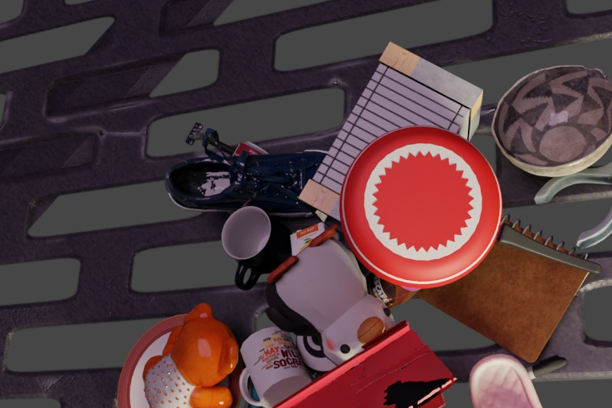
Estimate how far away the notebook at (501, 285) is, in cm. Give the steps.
Edge pixels: (421, 289), (539, 358)
True size parallel to the image plane: about 19.1 cm
Size in the image = sqrt((539 - 421)^2 + (358 - 289)^2) = 137 px
Focal length: about 740 px
Depth = focal length * true size / size in the image = 740 * 19.1 / 137 = 103.2 cm
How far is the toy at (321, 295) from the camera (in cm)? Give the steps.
Edge pixels: (290, 257), (356, 353)
True size parallel to the image plane: about 15.7 cm
Size in the image = sqrt((356 - 290)^2 + (353 - 257)^2) = 116 px
Depth = focal length * true size / size in the image = 740 * 15.7 / 116 = 100.2 cm
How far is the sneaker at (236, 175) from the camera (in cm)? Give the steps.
Edge pixels: (166, 177), (315, 210)
True size parallel to the image plane: about 22.9 cm
Size in the image = sqrt((315 - 166)^2 + (210 - 177)^2) = 153 px
Depth = focal length * true size / size in the image = 740 * 22.9 / 153 = 110.8 cm
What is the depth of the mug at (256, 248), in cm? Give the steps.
Edge pixels: (249, 205), (249, 289)
True size parallel to the image plane: about 12.8 cm
Size in the image = 289 - 205 = 84 px
Depth = focal length * true size / size in the image = 740 * 12.8 / 84 = 112.8 cm
